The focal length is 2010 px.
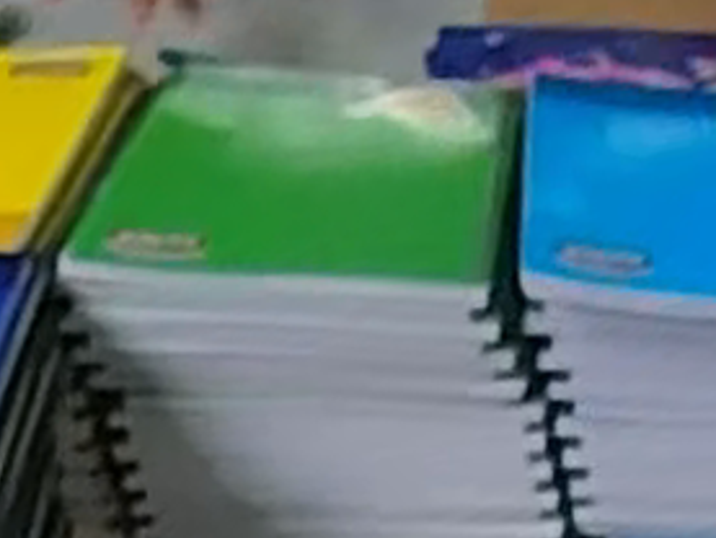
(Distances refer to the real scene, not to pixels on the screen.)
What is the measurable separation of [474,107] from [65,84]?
16.9cm

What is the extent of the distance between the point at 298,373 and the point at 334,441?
0.031 meters

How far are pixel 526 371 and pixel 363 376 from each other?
0.186ft

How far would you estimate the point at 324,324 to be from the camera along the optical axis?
2.278ft

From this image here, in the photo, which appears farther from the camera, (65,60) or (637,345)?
(65,60)

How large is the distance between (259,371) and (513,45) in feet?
1.311

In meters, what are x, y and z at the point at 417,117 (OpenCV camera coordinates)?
(0.024, -0.061, 0.812)

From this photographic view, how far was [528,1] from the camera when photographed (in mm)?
1185

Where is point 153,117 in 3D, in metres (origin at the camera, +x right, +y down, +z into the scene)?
(-0.081, -0.060, 0.806)

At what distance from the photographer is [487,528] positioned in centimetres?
73.2

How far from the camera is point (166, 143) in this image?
78.6cm

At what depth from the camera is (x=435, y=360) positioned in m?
0.693

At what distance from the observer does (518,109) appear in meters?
0.815

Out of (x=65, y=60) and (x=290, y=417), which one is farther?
(x=65, y=60)

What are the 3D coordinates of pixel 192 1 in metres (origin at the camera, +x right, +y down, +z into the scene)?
(-0.089, -0.145, 1.095)

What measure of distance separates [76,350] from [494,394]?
145mm

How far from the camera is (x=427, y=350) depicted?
690 millimetres

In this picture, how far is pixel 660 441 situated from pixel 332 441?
0.383 ft

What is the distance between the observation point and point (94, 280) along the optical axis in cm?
69.9

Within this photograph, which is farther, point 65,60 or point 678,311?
point 65,60

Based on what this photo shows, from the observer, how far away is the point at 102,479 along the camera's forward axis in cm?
73.3
